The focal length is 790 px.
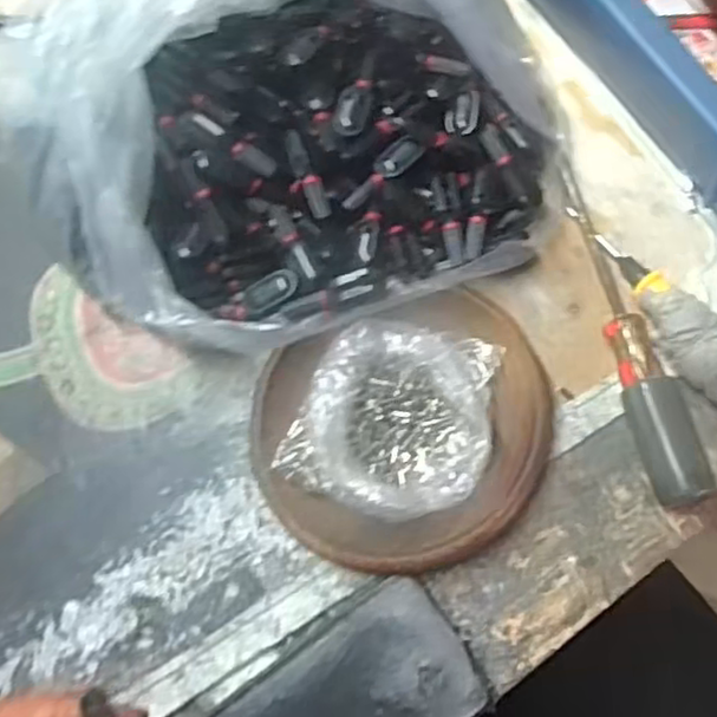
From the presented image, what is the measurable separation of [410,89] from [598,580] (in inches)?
8.63

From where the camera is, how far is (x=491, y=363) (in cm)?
32.3

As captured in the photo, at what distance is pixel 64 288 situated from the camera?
378 millimetres

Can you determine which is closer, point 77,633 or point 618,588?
point 618,588

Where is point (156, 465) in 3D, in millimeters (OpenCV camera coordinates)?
(-76, 41, 353)

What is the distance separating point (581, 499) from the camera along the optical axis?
315 mm

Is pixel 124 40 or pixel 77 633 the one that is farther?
pixel 77 633

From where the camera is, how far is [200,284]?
1.160ft

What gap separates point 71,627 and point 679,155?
31.8 centimetres

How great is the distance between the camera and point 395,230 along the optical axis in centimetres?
33.7

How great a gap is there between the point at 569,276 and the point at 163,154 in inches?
7.17

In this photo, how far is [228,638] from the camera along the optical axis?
32.7 centimetres

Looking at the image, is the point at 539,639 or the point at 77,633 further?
the point at 77,633

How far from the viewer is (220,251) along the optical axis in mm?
345

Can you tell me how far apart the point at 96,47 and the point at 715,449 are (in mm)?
287

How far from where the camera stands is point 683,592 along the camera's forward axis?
40.6 centimetres

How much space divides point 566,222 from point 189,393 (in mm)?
179

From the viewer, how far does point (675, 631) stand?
15.77 inches

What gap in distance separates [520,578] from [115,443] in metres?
0.173

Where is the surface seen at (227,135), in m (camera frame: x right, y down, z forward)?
(-0.052, -0.096, 0.344)

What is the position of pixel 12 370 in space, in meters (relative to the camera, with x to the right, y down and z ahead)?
(-0.139, 0.001, 0.375)
